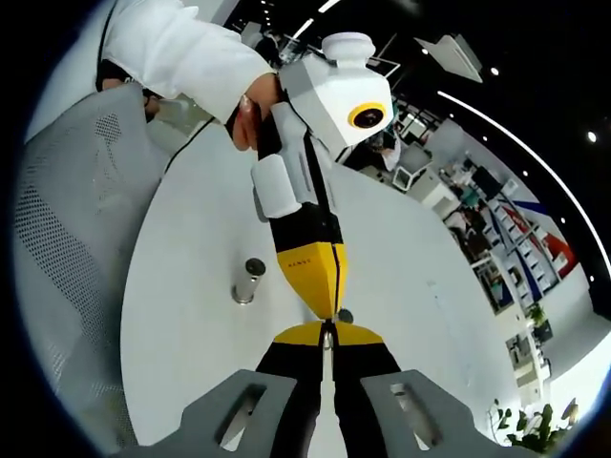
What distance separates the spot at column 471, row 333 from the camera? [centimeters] It's about 40.9 cm away.
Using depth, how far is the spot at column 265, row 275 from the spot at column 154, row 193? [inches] Approximately 8.4 in.
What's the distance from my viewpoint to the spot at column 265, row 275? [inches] Its depth is about 9.6 in.
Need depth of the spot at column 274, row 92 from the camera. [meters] About 0.114 m from the camera.
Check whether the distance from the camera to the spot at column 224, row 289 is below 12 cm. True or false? False.
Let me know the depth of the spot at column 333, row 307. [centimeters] 11.0 cm.
